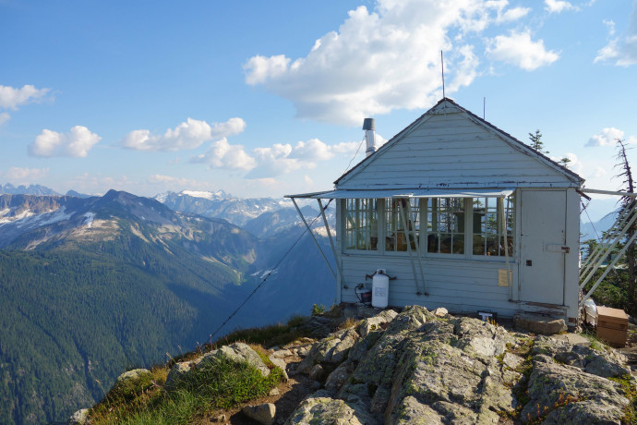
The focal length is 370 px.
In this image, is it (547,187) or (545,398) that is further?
(547,187)

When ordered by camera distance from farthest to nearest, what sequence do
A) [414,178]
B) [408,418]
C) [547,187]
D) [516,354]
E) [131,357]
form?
[414,178] → [547,187] → [131,357] → [516,354] → [408,418]

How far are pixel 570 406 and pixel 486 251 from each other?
791 centimetres

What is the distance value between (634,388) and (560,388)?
26.5 inches

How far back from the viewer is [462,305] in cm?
1070

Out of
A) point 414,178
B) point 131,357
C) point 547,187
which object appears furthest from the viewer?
point 414,178

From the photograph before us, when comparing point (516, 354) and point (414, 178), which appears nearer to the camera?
point (516, 354)

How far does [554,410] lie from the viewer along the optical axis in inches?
122

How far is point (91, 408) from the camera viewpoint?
21.4 feet

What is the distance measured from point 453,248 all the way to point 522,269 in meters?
1.84

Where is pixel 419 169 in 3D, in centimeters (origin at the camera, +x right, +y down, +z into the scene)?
(309, -131, 1135)

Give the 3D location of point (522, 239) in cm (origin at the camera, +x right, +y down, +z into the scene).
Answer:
(550, 73, 999)

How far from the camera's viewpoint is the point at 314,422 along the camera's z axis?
3.41 meters

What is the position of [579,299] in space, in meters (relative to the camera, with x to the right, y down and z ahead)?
(7.19, 2.40, 10.23)

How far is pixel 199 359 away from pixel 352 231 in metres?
7.31

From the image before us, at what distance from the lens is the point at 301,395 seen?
5352 millimetres

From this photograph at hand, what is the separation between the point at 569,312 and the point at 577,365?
6645 millimetres

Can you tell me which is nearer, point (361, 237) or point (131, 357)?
point (131, 357)

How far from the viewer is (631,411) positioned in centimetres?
287

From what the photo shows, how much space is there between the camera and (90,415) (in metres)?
6.07

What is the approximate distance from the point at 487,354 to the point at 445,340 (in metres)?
0.48

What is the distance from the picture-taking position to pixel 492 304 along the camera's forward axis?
10367mm

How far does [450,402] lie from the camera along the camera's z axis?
3.44 metres
